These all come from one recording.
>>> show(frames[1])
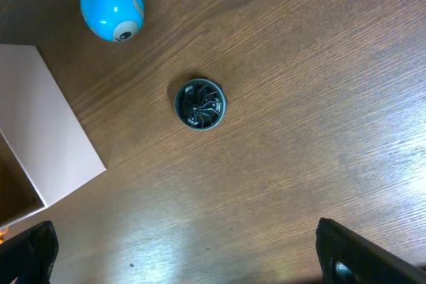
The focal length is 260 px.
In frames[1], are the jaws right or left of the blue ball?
Right.
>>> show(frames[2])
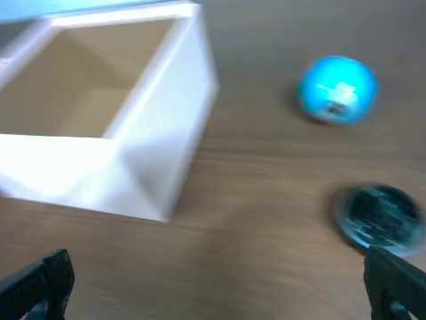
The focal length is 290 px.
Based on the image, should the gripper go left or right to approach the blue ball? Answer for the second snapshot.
Right.
